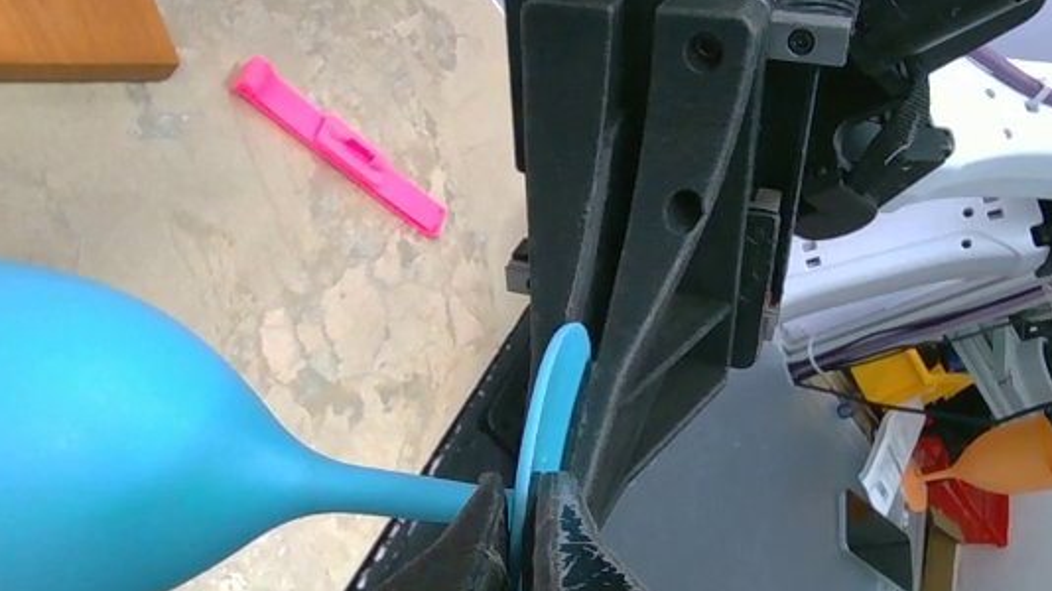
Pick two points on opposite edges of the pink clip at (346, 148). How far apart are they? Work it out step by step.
True span ≈ 16.0 cm
Edge pixels: (241, 70), (444, 222)
Apparent span = sqrt((444 - 241)^2 + (222 - 70)^2) = 254 px
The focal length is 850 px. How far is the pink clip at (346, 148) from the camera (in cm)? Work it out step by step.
Depth = focal length * true span / apparent span = 850 * 16.0 / 254 = 53.5 cm
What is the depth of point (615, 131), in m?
0.186
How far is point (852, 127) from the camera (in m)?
0.293
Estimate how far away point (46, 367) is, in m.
0.153
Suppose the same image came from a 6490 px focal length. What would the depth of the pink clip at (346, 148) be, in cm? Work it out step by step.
Depth = focal length * true span / apparent span = 6490 * 16.0 / 254 = 408.8 cm
